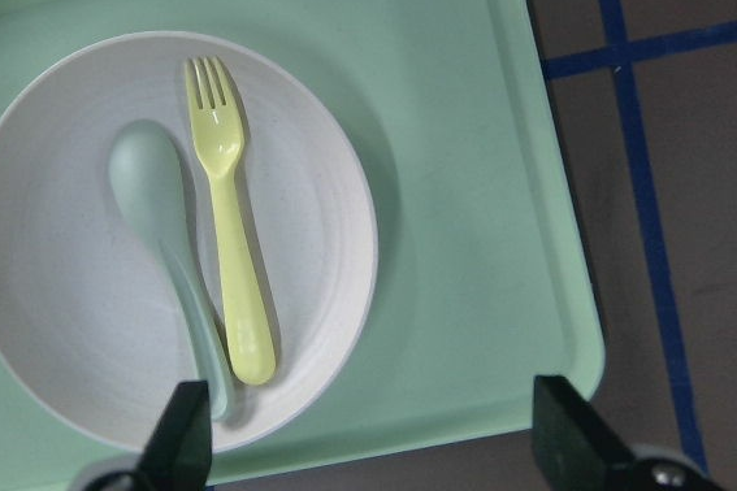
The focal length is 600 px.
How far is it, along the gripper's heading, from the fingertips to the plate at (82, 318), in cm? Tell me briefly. I'd say 13.9 centimetres.
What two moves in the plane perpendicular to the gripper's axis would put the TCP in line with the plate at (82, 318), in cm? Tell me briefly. Shift 13.5 centimetres left and 2.6 centimetres down.
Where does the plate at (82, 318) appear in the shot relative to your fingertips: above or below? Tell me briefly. The plate at (82, 318) appears above the fingertips in the shot.
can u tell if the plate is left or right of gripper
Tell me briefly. That's left.
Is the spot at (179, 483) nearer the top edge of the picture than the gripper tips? No.
